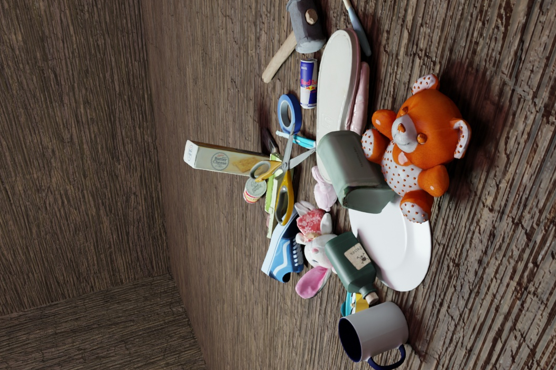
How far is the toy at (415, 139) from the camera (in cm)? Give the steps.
Opposite edges: (372, 115), (432, 206)
Physical span across the line of sight ≈ 14.6 cm
Span in the image = √((432 - 372)² + (206 - 115)²) = 109 px
Focal length ≈ 480 px
Depth = focal length · physical span / span in the image = 480 · 14.6 / 109 = 64.3 cm
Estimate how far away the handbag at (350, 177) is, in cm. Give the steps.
Opposite edges: (331, 131), (378, 213)
Physical span across the line of sight ≈ 14.8 cm
Span in the image = √((378 - 331)² + (213 - 131)²) = 95 px
Depth = focal length · physical span / span in the image = 480 · 14.8 / 95 = 74.8 cm
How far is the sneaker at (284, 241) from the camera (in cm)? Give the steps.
Opposite edges: (294, 208), (272, 278)
Physical span across the line of sight ≈ 18.0 cm
Span in the image = √((294 - 272)² + (278 - 208)²) = 73 px
Depth = focal length · physical span / span in the image = 480 · 18.0 / 73 = 118.4 cm
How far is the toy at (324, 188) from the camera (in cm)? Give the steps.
Opposite edges: (314, 165), (329, 211)
Physical span across the line of sight ≈ 9.3 cm
Span in the image = √((329 - 314)² + (211 - 165)²) = 48 px
Depth = focal length · physical span / span in the image = 480 · 9.3 / 48 = 93.0 cm
